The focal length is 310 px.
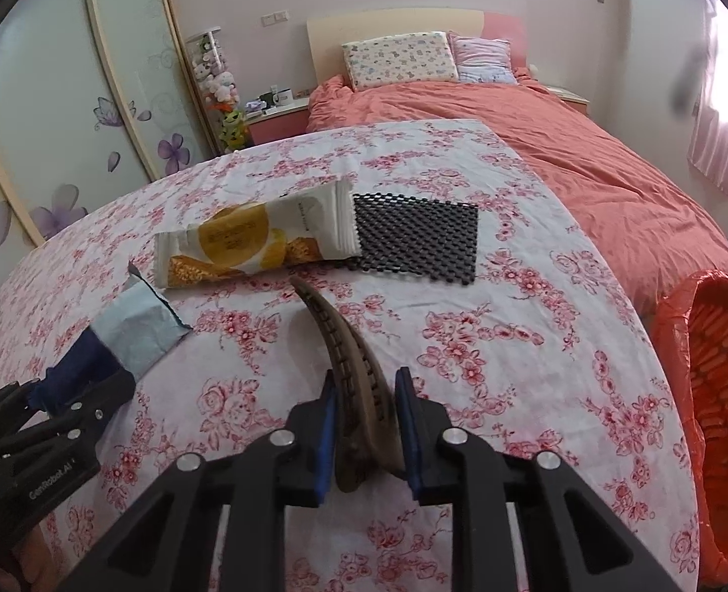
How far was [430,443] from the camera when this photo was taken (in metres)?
0.074

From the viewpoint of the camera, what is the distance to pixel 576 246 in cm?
16.9

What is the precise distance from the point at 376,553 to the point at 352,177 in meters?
0.260

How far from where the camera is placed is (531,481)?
5.8 centimetres

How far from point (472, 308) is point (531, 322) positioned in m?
0.032

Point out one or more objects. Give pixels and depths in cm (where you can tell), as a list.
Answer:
- coral quilt (547, 128): 98.9 cm
- curved brown plastic strip (346, 349): 11.6 cm
- black mesh mat (421, 238)
- orange bag (718, 415)

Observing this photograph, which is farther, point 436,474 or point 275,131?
point 275,131

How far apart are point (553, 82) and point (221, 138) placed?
2.605 m

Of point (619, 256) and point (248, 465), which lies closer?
point (248, 465)

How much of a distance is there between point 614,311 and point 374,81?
1.882m

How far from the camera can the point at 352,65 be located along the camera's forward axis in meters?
1.475

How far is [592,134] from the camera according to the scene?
957 millimetres

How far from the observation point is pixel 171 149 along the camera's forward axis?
144.7 cm

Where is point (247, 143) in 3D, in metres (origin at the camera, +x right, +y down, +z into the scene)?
(-0.807, -1.063, 1.851)

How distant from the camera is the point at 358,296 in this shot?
16.5cm

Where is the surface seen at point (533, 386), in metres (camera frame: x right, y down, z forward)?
(0.075, 0.039, 0.118)

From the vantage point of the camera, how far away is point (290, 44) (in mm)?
1520

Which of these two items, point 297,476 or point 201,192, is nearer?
point 297,476
